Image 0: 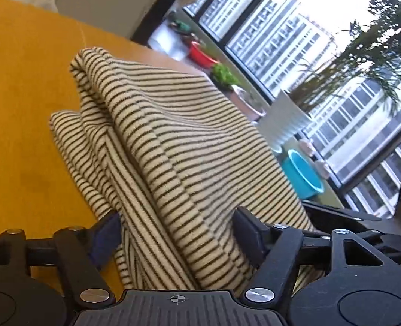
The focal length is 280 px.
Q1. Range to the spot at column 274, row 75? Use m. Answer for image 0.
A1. 2.57 meters

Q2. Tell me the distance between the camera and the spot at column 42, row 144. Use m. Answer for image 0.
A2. 0.18 meters

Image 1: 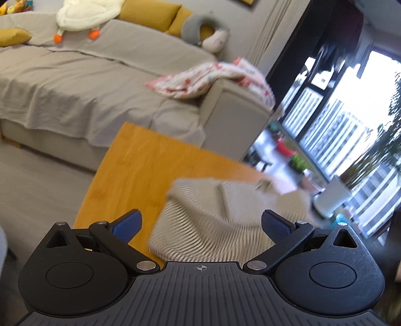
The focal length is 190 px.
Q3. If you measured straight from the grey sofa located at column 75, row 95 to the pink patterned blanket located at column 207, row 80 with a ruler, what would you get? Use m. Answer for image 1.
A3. 0.57 meters

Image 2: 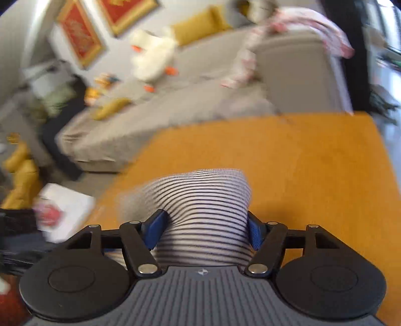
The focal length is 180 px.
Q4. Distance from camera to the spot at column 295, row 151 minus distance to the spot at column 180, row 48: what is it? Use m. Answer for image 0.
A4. -0.68 meters

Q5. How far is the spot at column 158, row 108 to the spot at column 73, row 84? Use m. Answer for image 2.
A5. 2.31 meters

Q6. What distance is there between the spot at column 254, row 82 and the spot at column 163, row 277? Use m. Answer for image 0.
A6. 2.70 meters

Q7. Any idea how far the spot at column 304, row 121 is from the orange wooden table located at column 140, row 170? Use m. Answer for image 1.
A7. 3.20 meters

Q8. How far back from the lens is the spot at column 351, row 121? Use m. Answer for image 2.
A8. 0.25 meters

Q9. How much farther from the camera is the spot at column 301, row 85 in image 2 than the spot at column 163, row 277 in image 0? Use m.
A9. 0.39 meters

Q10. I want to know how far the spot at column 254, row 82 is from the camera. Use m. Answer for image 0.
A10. 2.64 meters

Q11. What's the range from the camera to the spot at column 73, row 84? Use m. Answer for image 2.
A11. 2.21 meters

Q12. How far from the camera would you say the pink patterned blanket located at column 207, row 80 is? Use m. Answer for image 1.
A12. 0.78 meters

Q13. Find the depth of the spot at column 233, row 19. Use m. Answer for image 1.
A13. 1.10 meters

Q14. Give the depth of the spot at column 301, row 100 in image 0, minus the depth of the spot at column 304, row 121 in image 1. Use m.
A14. -0.95 meters

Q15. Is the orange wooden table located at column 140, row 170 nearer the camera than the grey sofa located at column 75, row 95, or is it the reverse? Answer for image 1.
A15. the orange wooden table

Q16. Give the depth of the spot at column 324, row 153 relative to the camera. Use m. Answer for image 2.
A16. 0.23 meters

